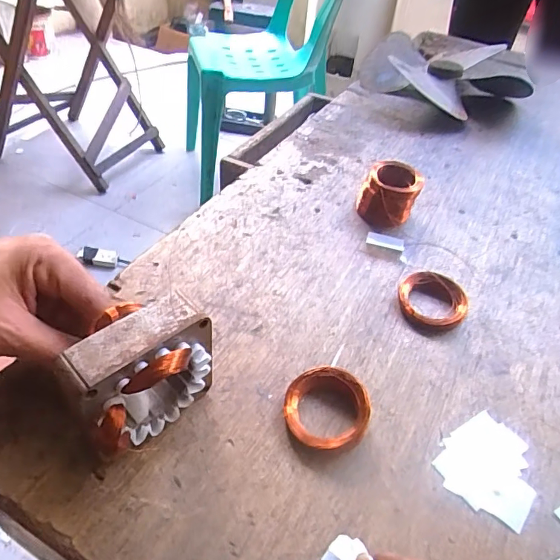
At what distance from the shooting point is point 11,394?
281 millimetres

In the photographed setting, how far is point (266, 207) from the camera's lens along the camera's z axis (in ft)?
1.45

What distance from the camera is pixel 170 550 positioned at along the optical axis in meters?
0.23

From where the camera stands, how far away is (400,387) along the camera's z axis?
0.31 m

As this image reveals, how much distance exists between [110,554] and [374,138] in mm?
491

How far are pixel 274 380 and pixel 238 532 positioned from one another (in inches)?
3.70

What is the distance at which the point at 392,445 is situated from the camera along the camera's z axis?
27.9 centimetres

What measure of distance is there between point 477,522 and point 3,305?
0.906ft

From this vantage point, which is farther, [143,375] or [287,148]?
[287,148]

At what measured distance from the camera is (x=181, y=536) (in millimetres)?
234

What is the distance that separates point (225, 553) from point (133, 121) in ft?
5.58

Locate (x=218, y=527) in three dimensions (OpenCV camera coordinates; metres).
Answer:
(-0.032, 0.126, 0.238)

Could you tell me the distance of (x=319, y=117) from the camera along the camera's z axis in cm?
58.6

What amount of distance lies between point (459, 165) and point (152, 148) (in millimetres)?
1469

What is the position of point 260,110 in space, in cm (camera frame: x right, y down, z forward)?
(-8.3, -71.3, 196.4)

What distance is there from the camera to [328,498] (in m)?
0.25

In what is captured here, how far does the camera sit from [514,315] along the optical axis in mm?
362

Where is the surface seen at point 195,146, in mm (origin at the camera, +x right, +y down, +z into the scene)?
(-330, -520, 1812)

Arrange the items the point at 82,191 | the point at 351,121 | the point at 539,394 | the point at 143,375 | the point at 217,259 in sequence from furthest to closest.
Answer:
the point at 82,191
the point at 351,121
the point at 217,259
the point at 539,394
the point at 143,375

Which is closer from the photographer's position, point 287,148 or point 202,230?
point 202,230

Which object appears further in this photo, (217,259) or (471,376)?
(217,259)

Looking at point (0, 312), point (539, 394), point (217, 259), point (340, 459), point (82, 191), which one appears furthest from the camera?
point (82, 191)

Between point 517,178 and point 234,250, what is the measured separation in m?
0.34
